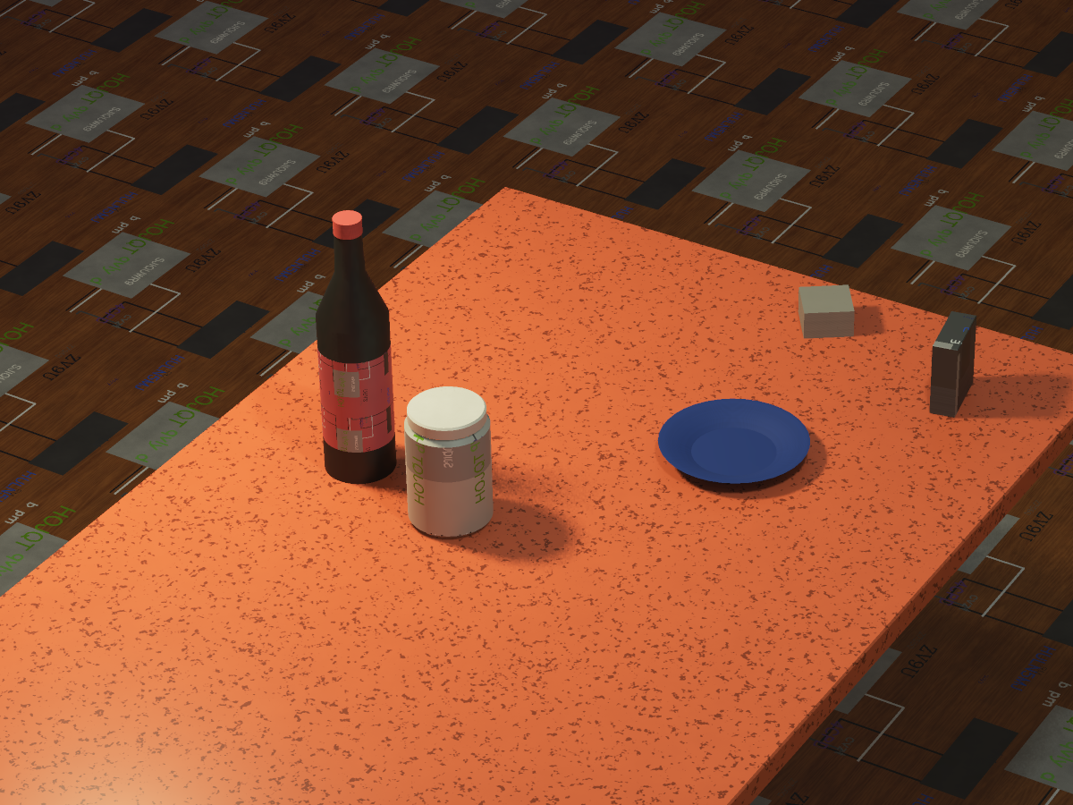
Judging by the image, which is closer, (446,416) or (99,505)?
(446,416)

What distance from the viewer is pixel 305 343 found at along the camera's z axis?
554.2 cm

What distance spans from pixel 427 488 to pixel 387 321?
18.1 centimetres

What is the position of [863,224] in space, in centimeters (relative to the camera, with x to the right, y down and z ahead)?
(51.0, -27.7, 580.1)

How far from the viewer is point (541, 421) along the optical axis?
13.079 feet

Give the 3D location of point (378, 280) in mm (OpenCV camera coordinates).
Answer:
(-242, -187, 5691)

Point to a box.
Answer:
[952, 364]

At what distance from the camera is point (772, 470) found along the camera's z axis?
12.724 ft

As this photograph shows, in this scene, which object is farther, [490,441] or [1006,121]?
[1006,121]

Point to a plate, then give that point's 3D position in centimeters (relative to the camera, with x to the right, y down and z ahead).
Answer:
(734, 441), at (21.0, 4.1, 394.0)

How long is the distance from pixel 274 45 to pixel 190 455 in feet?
8.171

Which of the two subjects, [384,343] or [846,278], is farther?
[846,278]

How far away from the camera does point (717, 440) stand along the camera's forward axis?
3.942m

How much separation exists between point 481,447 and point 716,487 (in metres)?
0.273

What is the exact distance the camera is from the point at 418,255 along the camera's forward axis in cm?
575.1

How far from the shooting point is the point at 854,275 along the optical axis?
5.676 m

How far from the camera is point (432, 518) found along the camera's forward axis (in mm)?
3793

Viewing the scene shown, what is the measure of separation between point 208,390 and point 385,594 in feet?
5.758

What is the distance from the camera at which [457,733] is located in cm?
353.9
